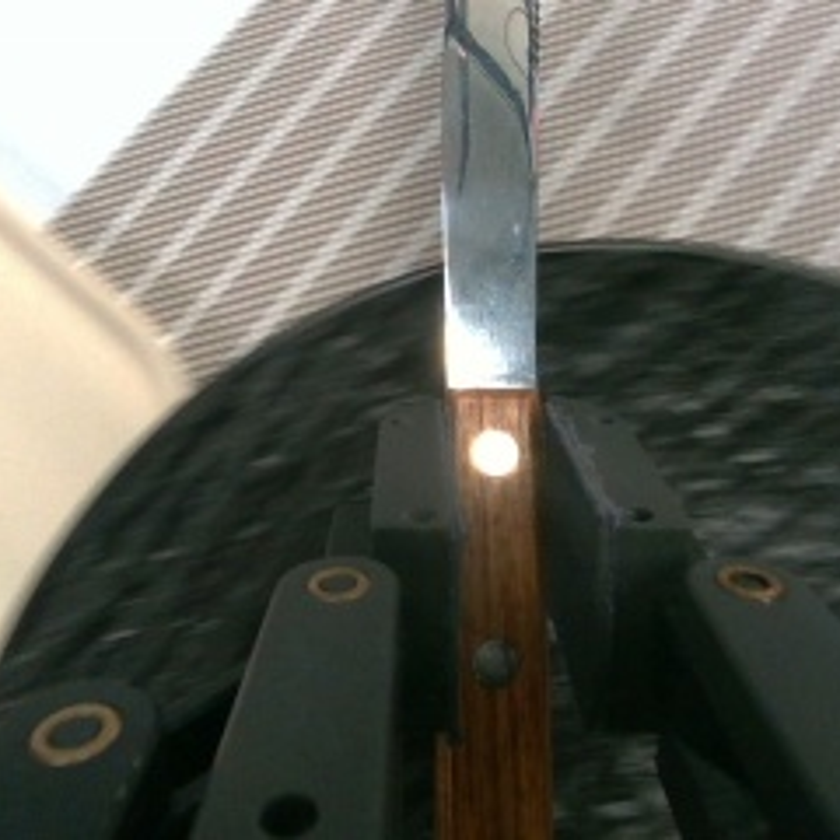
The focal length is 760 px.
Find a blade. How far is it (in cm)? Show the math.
Position in the image: (495, 257)
Opposite edges: (442, 194), (533, 194)
Size in pixels = 533 - 442 = 91 px
Actual size ≈ 1.2 cm
Depth = focal length * actual size / size in pixels = 760 * 1.2 / 91 = 10.0 cm
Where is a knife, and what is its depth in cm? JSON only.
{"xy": [495, 750], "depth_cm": 8.6}
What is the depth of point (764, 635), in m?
0.06
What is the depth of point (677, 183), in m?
0.15
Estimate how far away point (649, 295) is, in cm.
12.3
